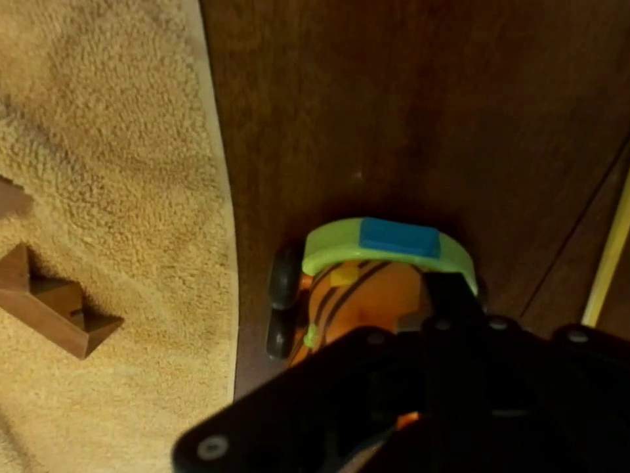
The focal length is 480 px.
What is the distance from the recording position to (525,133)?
0.175 m

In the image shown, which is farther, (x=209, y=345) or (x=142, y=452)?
(x=142, y=452)

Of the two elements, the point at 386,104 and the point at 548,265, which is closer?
the point at 386,104

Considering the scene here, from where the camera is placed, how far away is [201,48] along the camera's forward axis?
16.8 cm

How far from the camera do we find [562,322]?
24.5 cm

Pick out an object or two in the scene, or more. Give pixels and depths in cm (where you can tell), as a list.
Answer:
- towel (120,132): 18.9 cm
- orange toy car (362,296)

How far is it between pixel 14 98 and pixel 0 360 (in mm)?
190

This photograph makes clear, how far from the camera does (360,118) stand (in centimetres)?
18.0

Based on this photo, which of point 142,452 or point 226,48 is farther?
point 142,452

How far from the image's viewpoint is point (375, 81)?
170mm

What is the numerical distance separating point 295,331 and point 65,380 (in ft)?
0.534

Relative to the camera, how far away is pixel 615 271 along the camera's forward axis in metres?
0.215

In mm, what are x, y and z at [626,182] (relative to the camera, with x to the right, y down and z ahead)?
(123, -21, 181)

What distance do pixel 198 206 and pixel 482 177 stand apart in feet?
0.393

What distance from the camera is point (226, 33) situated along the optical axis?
0.540 feet

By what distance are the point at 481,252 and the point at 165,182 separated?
142mm

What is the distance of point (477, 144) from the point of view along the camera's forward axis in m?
0.181

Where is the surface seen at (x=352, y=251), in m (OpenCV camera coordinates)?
(0.016, 0.006, 0.195)
